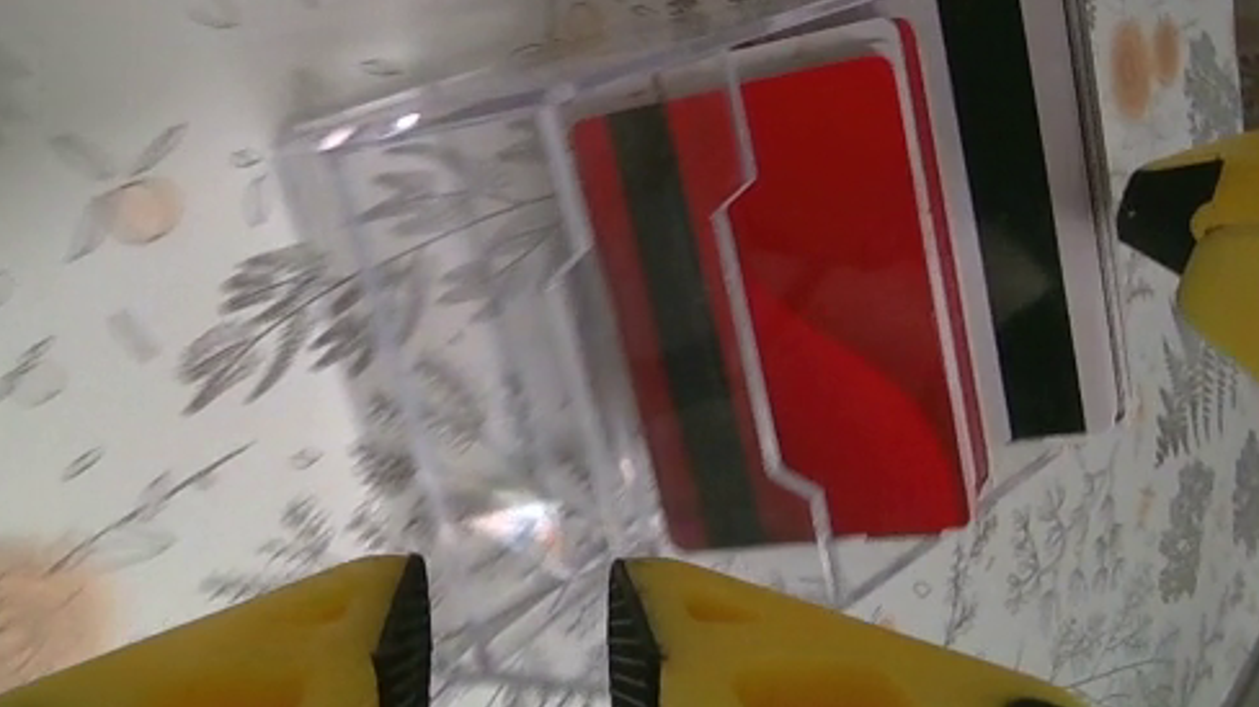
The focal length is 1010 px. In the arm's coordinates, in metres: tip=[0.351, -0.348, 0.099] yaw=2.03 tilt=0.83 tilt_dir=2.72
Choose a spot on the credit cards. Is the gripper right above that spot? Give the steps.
Credit cards: pixel (816, 308)
Spot straight below the gripper: (190, 477)
Error right in the image ≈ 0.088 m
Error up in the image ≈ 0.024 m
Image right, in the arm's axes = (cos(yaw), sin(yaw)) = (cos(2.03), sin(2.03)) = (-0.443, 0.896)
Image up, in the arm's axes = (-sin(yaw), cos(yaw)) = (-0.896, -0.443)
Move = error right · image right + error up · image up = 0.088 · (-0.443, 0.896) + 0.024 · (-0.896, -0.443) = (-0.060, 0.068) m
Target = tip + move = (0.351, -0.348) + (-0.060, 0.068) = (0.291, -0.280) m
Length of the move = √((-0.060)² + 0.068²) = 0.091 m
Lined up (within 0.02 m)? 0.091 ≥ 0.02, so no
